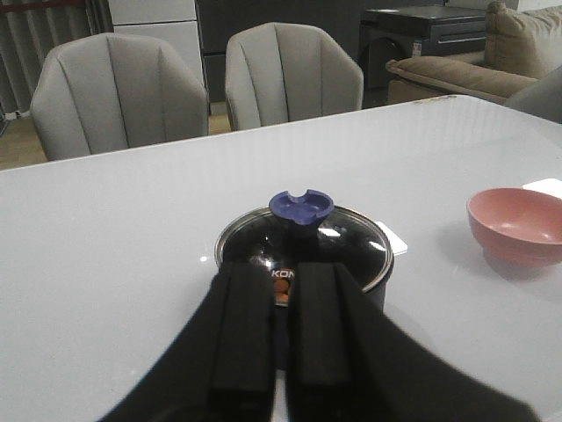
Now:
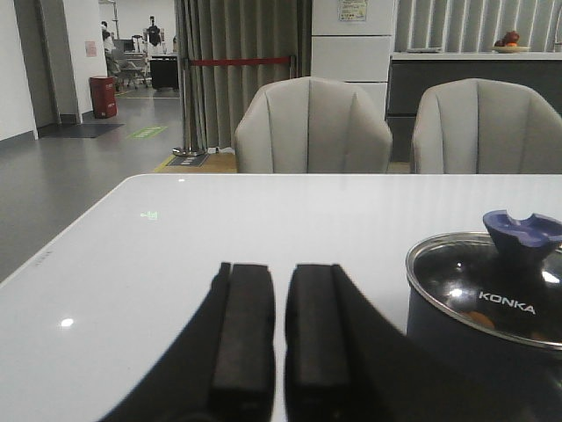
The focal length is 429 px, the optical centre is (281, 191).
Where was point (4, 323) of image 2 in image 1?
out of view
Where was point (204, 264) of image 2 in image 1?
[18, 286]
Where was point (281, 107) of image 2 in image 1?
[80, 71]
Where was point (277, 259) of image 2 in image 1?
[101, 260]
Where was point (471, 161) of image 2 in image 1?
[281, 103]
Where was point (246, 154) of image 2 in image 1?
[49, 130]
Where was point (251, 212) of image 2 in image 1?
[65, 210]
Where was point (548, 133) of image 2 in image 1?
[338, 70]
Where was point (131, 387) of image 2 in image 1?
out of view
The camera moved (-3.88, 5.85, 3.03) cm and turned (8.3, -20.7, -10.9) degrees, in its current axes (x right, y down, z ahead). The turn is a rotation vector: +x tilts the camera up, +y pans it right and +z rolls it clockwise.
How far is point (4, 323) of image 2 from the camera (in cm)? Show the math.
Match in image 1: out of view, so can't triangulate
Estimated depth ≈ 44.3 cm
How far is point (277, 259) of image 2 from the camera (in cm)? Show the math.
Match in image 1: (101, 260)
Lens distortion: small
Without the rotation = (101, 260) rotated by (-8.3, 20.7, 10.9) degrees = (248, 298)
Parallax in y = 298 - 259 = 39 px
Pixels from centre = 298 - 191 = 107 px
Depth = (focal length · move down - pixels from centre · move ahead) / parallax = (429 · 5.85 - 107 · 3.03) / 39 = (2509.65 - 324.21) / 39 = 2185.44 / 39 = 56.0 cm
